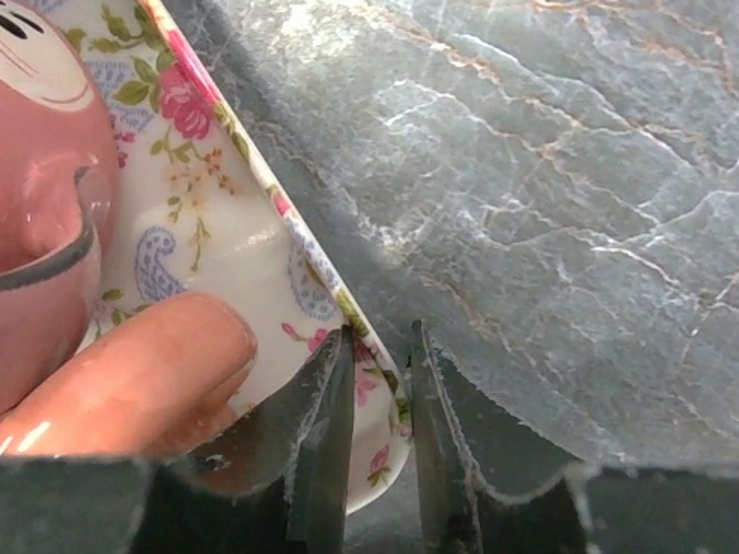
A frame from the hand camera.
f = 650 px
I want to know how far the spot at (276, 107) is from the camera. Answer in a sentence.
The spot at (276, 107) sits 15.1cm from the camera.
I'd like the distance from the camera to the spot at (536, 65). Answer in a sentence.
The z-distance from the camera to the spot at (536, 65) is 13.3cm.
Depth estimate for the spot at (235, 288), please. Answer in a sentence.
The spot at (235, 288) is at a depth of 16.1cm.
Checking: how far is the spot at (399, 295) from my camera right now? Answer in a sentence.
Along the camera's viewing axis, the spot at (399, 295) is 15.3cm out.
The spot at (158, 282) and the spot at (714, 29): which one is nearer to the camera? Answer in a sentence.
Of the spot at (158, 282) and the spot at (714, 29), the camera is closer to the spot at (714, 29).
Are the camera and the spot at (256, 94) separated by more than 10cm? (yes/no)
yes
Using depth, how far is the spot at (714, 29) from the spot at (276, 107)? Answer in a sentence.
The Euclidean distance from the spot at (714, 29) to the spot at (276, 107) measures 9.3cm.
